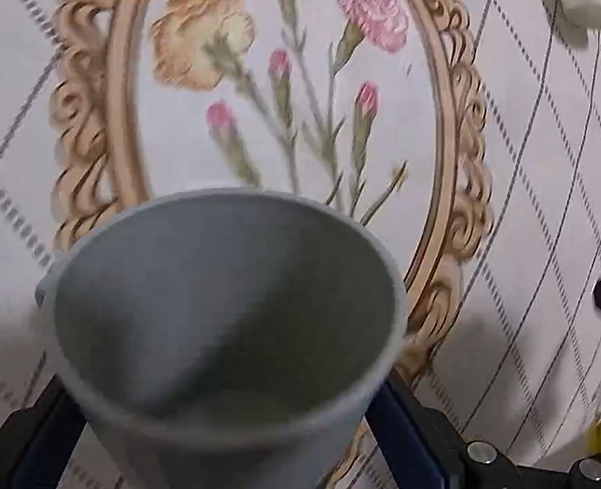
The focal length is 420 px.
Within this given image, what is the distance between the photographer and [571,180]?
0.242 metres

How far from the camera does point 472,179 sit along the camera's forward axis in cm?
21.0

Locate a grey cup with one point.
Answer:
(223, 349)

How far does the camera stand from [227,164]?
17.0 centimetres

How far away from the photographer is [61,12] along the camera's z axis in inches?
5.50

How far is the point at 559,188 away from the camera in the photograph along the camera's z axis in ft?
0.778

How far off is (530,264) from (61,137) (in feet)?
0.847

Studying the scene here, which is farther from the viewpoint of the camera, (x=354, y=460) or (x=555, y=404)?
(x=555, y=404)

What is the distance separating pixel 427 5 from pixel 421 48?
29 mm

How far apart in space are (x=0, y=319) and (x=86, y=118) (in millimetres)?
94

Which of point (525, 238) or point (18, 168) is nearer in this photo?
point (18, 168)

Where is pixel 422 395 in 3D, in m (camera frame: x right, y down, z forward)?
(0.069, 0.080, 0.214)

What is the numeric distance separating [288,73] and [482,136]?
0.368 ft

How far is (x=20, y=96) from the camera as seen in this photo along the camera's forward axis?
0.139 metres

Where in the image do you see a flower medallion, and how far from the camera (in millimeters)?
[282,61], 173 millimeters

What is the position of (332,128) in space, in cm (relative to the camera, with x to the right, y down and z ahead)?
(1.5, -5.1, 18.2)

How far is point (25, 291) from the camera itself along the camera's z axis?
147mm

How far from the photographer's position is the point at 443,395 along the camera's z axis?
21.9 cm

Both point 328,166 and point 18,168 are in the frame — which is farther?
point 328,166
